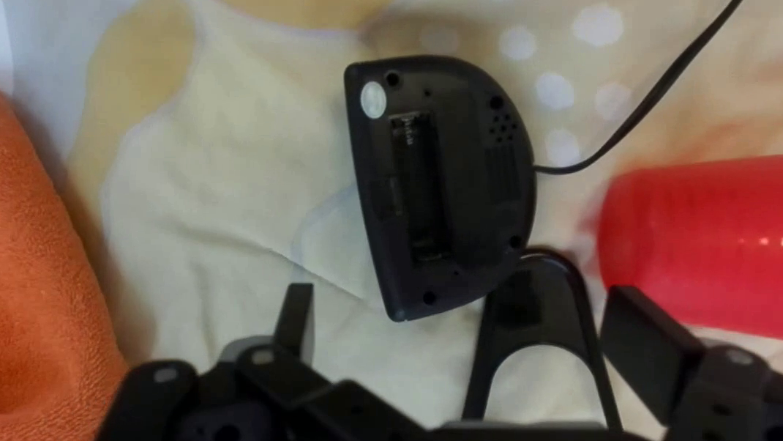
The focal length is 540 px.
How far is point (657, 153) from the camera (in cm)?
22.5
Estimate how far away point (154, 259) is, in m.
0.251
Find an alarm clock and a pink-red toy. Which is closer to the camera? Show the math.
Alarm clock: pixel (476, 157), depth ≈ 20.5 cm
Pink-red toy: pixel (710, 246), depth ≈ 18.3 cm
Depths: 18.3 < 20.5
Answer: pink-red toy
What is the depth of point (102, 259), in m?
0.251
